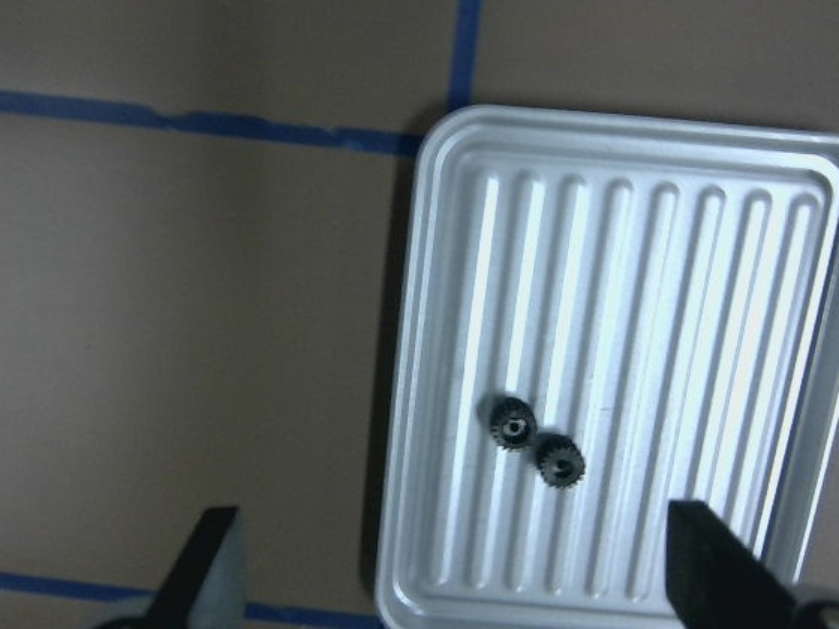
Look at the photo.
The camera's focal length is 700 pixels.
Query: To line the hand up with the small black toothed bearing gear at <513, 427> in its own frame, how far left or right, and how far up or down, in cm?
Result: right 4.0, down 3.2
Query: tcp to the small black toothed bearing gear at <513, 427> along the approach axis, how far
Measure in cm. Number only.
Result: 15.8
